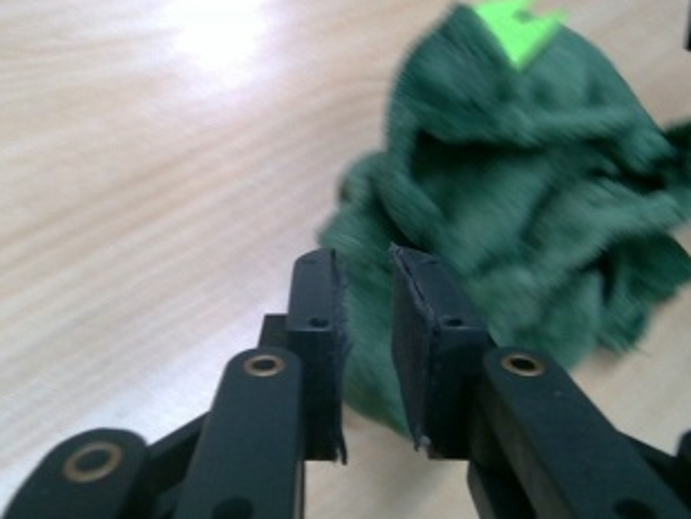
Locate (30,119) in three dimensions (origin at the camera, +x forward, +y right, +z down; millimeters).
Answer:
(210, -143, -63)

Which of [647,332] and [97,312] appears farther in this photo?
[647,332]

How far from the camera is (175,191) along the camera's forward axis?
0.208m

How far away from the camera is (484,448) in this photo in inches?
2.94

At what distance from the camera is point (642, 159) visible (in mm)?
167

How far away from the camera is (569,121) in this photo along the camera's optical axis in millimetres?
150

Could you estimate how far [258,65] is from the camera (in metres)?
0.257

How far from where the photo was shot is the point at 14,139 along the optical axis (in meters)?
0.203

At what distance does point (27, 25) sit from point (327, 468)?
25.8 cm

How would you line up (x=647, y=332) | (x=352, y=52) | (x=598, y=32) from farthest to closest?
(x=598, y=32), (x=352, y=52), (x=647, y=332)

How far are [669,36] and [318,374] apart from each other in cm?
41.0

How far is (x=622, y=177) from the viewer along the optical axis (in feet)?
0.560

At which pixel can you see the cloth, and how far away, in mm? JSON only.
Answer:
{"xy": [533, 204], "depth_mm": 159}

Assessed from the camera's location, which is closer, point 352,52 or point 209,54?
point 209,54

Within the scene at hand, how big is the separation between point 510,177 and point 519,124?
0.66 inches

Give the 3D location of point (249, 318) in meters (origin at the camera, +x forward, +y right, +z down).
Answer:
(0.186, -0.038, 0.023)

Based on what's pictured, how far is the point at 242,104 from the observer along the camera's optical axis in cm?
24.2

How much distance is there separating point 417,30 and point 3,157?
0.779ft
